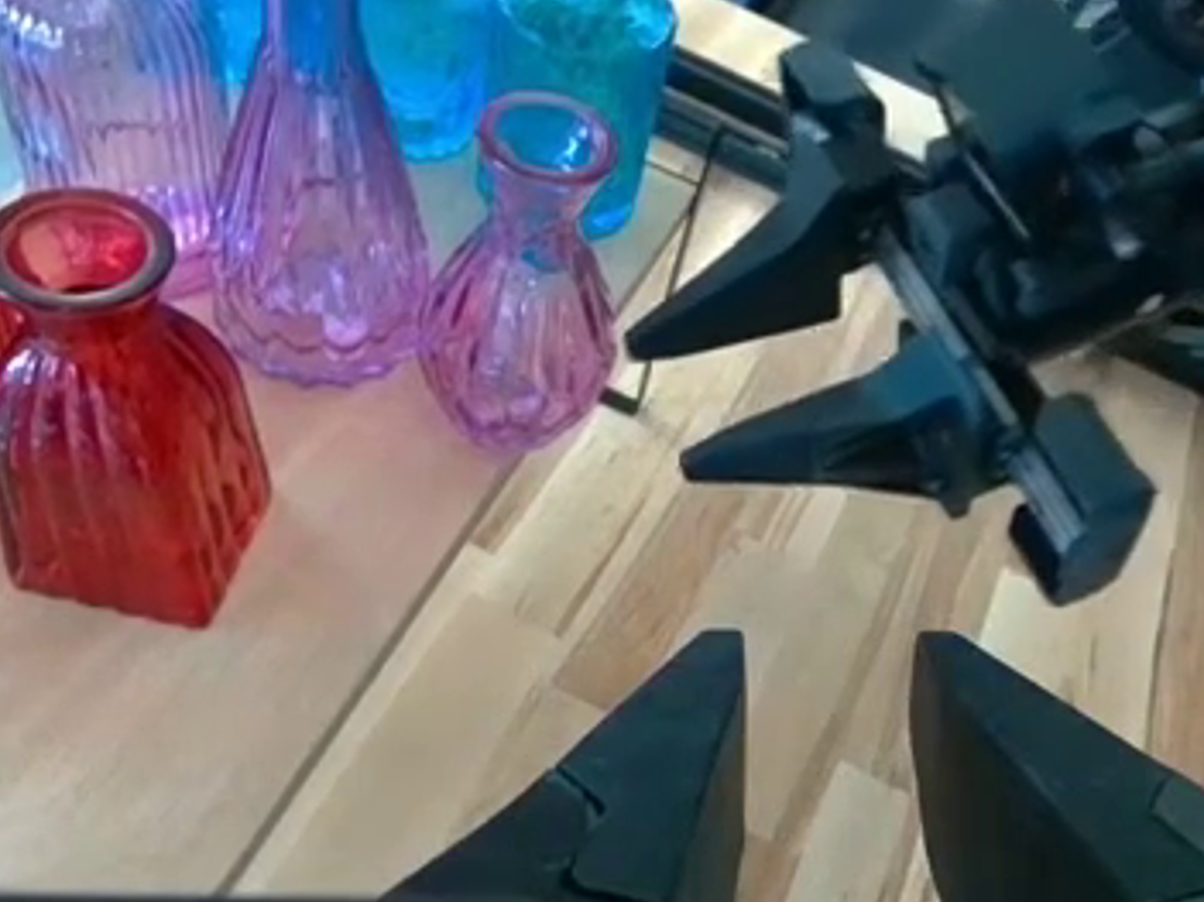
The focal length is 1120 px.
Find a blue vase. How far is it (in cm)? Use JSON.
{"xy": [584, 15], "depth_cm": 36.7}
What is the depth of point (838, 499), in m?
0.578
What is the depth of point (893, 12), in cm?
228.9
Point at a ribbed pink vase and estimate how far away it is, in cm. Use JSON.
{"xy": [516, 324], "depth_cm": 33.3}
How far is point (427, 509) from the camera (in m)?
0.341
